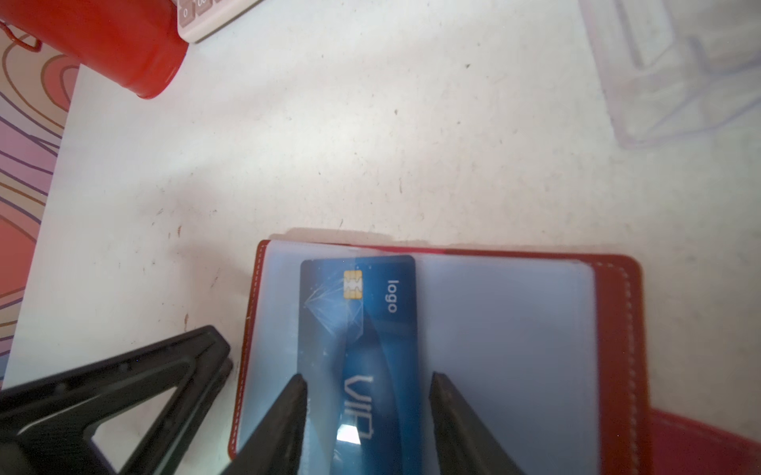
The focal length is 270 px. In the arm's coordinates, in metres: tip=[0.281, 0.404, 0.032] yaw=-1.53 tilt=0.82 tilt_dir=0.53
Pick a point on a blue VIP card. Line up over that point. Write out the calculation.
Blue VIP card: at (358, 320)
Where the gripper would land: (376, 385)
Offset right in the image ≈ -0.007 m
Offset up in the image ≈ 0.021 m
Image right, in the arm's axes = (cos(yaw), sin(yaw)) = (cos(-1.53), sin(-1.53)) = (0.041, -0.999)
Image up, in the arm's axes = (-sin(yaw), cos(yaw)) = (0.999, 0.041)
Move = offset right * image right + offset up * image up = -0.007 * (0.041, -0.999) + 0.021 * (0.999, 0.041) = (0.021, 0.008) m
New position = tip + move = (0.281, 0.404) + (0.021, 0.008) = (0.302, 0.412) m
Length of the move = sqrt(0.021^2 + 0.008^2) = 0.022 m
Lined up already (within 0.02 m)? 0.022 >= 0.02, so no
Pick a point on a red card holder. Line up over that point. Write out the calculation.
Red card holder: at (617, 328)
Where the gripper would land: (376, 385)
Offset right in the image ≈ 0.076 m
Offset up in the image ≈ 0.021 m
Image right, in the arm's axes = (cos(yaw), sin(yaw)) = (cos(-1.53), sin(-1.53)) = (0.041, -0.999)
Image up, in the arm's axes = (-sin(yaw), cos(yaw)) = (0.999, 0.041)
Move = offset right * image right + offset up * image up = 0.076 * (0.041, -0.999) + 0.021 * (0.999, 0.041) = (0.024, -0.075) m
New position = tip + move = (0.281, 0.404) + (0.024, -0.075) = (0.305, 0.329) m
Length of the move = sqrt(0.024^2 + (-0.075)^2) = 0.079 m
Lined up already (within 0.02 m)? 0.079 >= 0.02, so no
